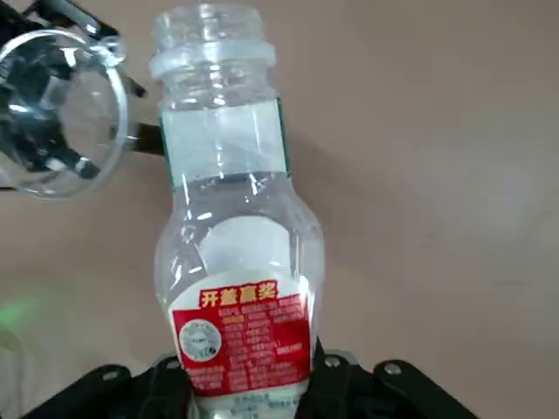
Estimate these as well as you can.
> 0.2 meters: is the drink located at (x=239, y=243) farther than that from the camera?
No
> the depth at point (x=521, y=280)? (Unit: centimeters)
Roughly 49.7 centimeters
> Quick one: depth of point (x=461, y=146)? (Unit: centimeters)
Roughly 50.0 centimeters
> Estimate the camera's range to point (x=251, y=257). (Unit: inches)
Roughly 4.0 inches
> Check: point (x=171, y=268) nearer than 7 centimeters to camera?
No
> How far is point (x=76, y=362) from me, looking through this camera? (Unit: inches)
Roughly 28.3 inches
